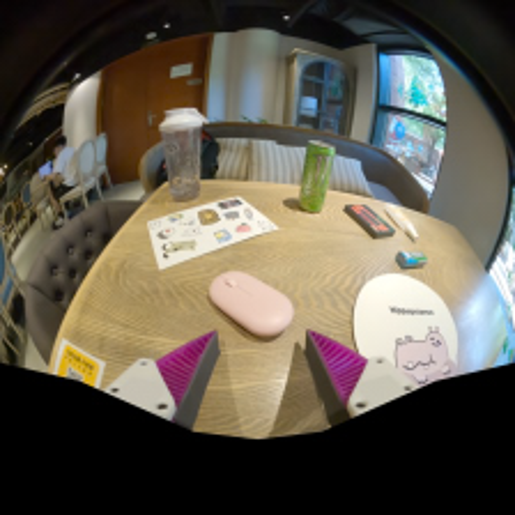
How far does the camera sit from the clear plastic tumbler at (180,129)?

311 mm

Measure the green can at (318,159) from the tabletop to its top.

141 mm

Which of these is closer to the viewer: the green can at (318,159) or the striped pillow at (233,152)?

the green can

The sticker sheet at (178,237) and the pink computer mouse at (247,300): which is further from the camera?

the sticker sheet

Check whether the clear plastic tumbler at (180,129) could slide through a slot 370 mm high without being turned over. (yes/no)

yes

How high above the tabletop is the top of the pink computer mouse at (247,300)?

20 mm

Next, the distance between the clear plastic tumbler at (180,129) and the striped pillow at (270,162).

831 mm

